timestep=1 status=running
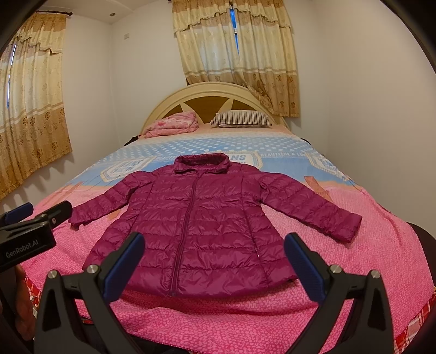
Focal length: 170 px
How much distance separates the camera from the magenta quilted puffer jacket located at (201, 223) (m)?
It's about 0.378 metres away.
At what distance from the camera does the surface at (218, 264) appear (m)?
About 0.275 metres from the camera.
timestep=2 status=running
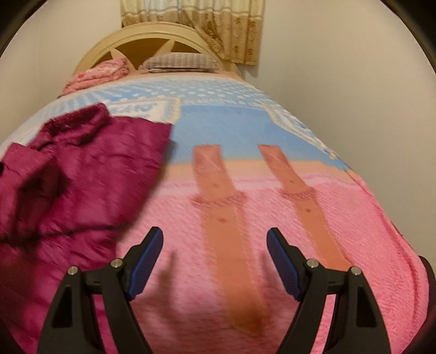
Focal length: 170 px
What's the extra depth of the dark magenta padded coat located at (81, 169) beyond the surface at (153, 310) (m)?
Looks like 0.068 metres.
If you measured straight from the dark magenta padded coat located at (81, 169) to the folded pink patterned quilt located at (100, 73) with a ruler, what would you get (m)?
approx 1.286 metres
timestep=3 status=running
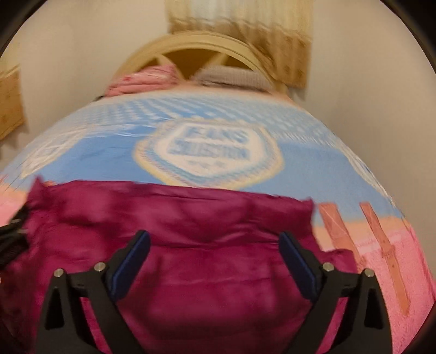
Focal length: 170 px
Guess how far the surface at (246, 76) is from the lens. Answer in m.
Its depth is about 1.054 metres.
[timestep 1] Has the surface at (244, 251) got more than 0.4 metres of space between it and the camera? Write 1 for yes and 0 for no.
0
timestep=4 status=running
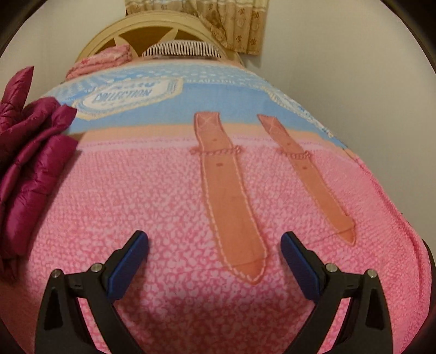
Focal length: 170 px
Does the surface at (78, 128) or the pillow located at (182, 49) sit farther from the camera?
The pillow located at (182, 49) is the more distant one.
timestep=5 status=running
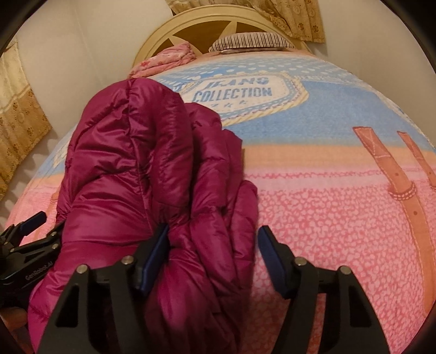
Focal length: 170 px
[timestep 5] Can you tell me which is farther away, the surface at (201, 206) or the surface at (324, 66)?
My answer is the surface at (324, 66).
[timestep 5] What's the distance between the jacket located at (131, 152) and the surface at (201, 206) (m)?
They're about 0.065 metres apart.
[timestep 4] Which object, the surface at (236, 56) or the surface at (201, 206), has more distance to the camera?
The surface at (236, 56) is farther.
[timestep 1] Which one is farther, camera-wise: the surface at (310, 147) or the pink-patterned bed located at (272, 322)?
The surface at (310, 147) is further.
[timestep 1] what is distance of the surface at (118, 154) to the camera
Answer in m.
Around 1.168 metres.
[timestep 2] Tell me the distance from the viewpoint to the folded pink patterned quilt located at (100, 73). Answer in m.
Maybe 0.842 metres.
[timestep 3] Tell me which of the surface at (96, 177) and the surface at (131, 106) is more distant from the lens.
The surface at (131, 106), it's more distant.
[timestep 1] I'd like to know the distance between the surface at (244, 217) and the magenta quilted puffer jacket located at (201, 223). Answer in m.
Straight line: 0.100 metres.
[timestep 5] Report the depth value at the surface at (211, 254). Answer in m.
It's roughly 0.088 metres from the lens.
